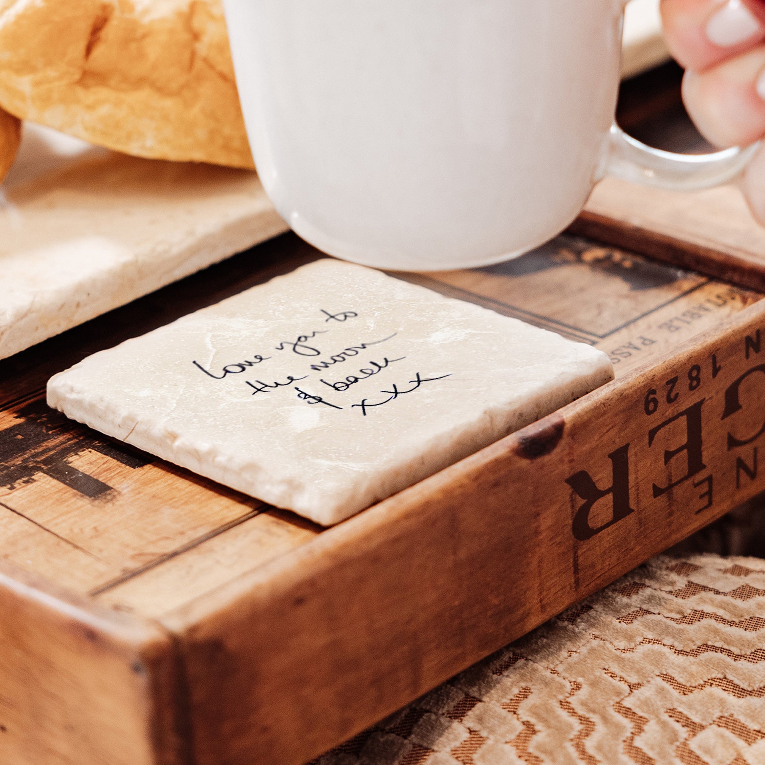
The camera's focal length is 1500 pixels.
Actual length of the marble coaster at column 326, row 385, please. Use centimeters. Write numbers in words.
thirteen centimetres
What distance is the mug handle at column 672, row 164 from the camera at? Use centimeters. Write numbers in words.
thirty-five centimetres
How far from the marble coaster at column 326, row 385 is the mug handle at column 672, row 164? Use centimeters. Write numbers in words.
ten centimetres
How far from the camera would you say the marble coaster at column 326, row 385 is? Use centimeters. Write numbers in words.
thirty-six centimetres
